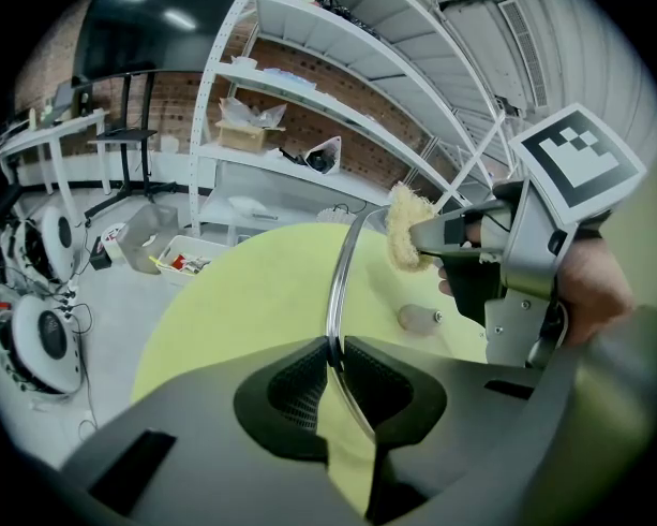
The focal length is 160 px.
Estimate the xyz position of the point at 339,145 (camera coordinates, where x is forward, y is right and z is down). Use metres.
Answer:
(0.903, 0.066, -0.762)

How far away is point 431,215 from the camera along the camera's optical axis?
0.164 metres

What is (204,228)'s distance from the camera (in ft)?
3.290

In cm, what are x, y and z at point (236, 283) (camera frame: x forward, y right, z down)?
(14.8, -9.1, 2.1)

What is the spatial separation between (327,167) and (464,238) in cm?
104.5

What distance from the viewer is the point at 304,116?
1.094 meters

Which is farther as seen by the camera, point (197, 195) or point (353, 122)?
point (353, 122)

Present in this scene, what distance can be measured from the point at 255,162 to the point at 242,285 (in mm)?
888

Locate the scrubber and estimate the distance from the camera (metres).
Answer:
(406, 220), 0.170 metres

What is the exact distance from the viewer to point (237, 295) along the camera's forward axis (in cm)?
14.2

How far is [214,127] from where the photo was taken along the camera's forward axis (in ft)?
2.098

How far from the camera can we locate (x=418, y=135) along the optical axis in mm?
1414

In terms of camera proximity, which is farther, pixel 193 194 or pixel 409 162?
pixel 409 162

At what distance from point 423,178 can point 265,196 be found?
80.08 inches

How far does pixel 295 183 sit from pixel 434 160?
183.7 centimetres

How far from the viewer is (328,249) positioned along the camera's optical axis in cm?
23.6

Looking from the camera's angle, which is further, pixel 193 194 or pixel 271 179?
pixel 271 179

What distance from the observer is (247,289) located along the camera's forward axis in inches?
5.89
